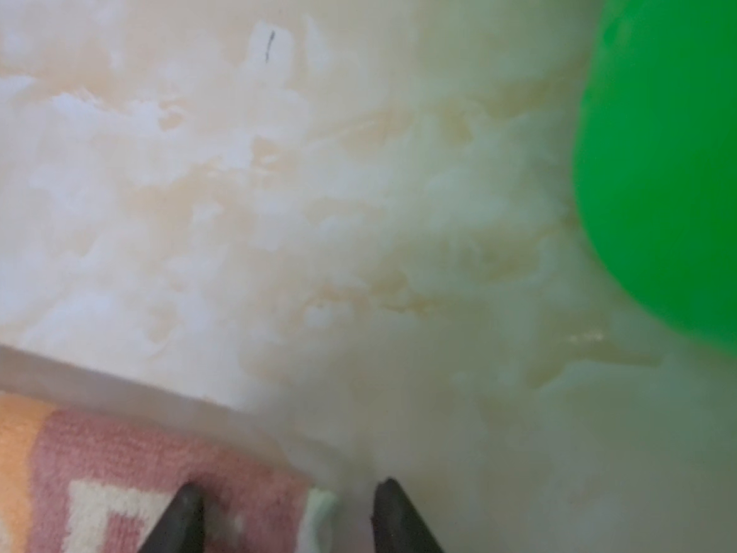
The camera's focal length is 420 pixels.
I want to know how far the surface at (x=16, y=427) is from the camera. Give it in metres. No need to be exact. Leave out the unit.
0.08

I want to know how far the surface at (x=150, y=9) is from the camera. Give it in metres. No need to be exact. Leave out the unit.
0.11

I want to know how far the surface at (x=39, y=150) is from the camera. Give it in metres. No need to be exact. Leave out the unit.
0.10

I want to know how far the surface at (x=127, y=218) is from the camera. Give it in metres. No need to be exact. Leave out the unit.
0.10

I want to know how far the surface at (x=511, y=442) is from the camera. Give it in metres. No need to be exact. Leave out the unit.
0.10

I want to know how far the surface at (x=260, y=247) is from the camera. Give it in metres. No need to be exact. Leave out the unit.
0.10

